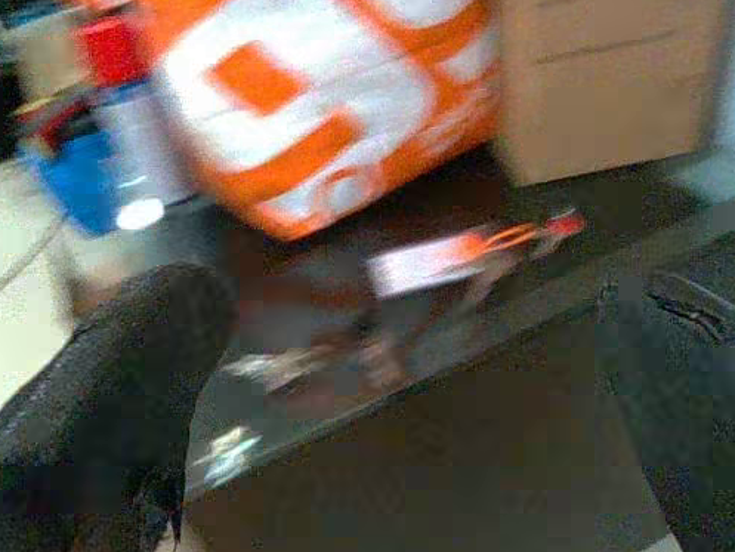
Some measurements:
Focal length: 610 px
<question>Give an estimate of the distance between the orange bag at (x=329, y=46) and the white tag at (x=411, y=264).</question>
<answer>The white tag at (x=411, y=264) lies at a distance from the orange bag at (x=329, y=46) of about 17.6 centimetres.</answer>
<question>Please report the distance between the lens and the spot at (x=485, y=135).</question>
<answer>The spot at (x=485, y=135) appears at a camera distance of 56.8 centimetres.</answer>
<question>What is the distance between the camera and the cardboard box at (x=610, y=25)?</question>
<answer>The camera is separated from the cardboard box at (x=610, y=25) by 44.9 centimetres.</answer>
